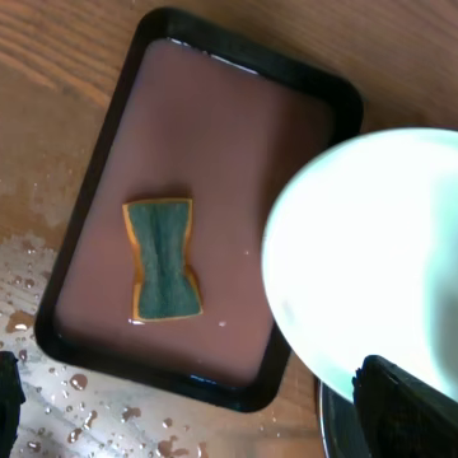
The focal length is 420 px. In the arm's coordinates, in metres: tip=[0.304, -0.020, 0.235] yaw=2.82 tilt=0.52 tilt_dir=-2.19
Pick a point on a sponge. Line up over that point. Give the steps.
Sponge: at (158, 216)
Where the gripper would land: (137, 284)
Offset right in the picture ~ 0.013 m
Offset up in the picture ~ 0.052 m
Picture right, in the arm's axes = (cos(yaw), sin(yaw)) = (cos(2.82), sin(2.82)) = (-0.949, 0.316)
Picture up, in the arm's axes = (-sin(yaw), cos(yaw)) = (-0.316, -0.949)
Move = offset right * picture right + offset up * picture up = 0.013 * (-0.949, 0.316) + 0.052 * (-0.316, -0.949) = (-0.029, -0.045) m
Goal = tip + move = (0.304, -0.020) + (-0.029, -0.045) = (0.275, -0.065) m
Length of the move = sqrt((-0.029)**2 + (-0.045)**2) = 0.054 m
Already lined up (within 0.02 m)? 0.054 >= 0.02, so no
